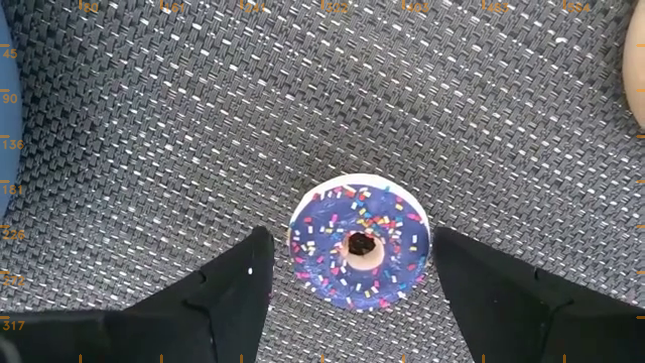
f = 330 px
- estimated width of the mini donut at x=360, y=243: 4.7 centimetres
